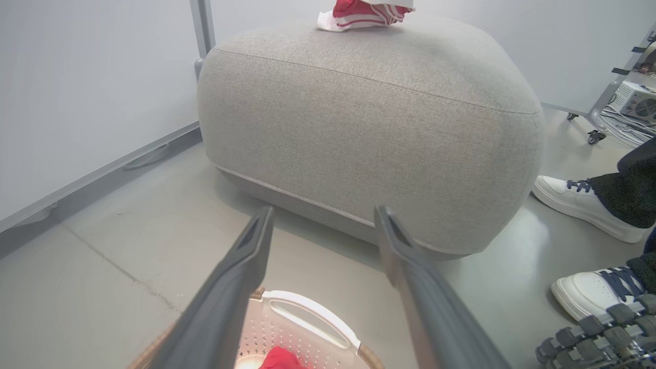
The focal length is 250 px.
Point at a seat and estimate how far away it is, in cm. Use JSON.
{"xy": [359, 112], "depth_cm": 33.2}
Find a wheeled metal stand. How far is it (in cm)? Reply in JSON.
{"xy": [594, 137], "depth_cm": 105.3}
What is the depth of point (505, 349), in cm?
38.9
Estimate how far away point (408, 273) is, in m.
0.067
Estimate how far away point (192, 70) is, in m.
0.699
